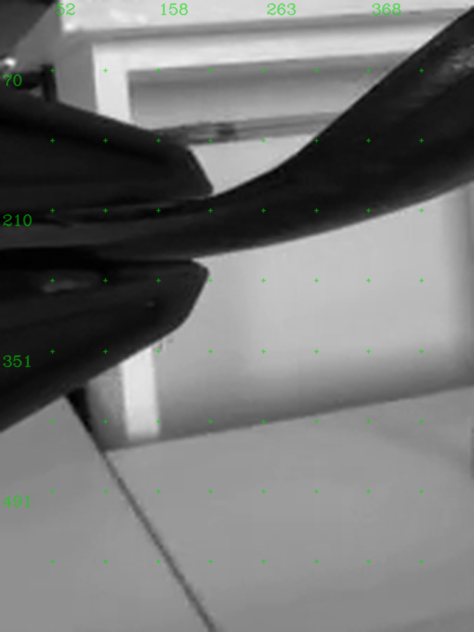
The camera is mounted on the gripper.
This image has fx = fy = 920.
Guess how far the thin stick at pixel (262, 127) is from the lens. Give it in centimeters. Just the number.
63.9

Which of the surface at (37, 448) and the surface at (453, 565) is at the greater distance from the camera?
surface at (37, 448)

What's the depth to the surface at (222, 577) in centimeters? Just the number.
32.0

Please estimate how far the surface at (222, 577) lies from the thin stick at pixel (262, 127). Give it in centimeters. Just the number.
38.8

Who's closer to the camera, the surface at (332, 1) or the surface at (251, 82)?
surface at (332, 1)

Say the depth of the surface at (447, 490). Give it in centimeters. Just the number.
38.3

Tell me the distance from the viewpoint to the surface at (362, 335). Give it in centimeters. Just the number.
68.3

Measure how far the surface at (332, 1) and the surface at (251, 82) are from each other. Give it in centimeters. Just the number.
17.1

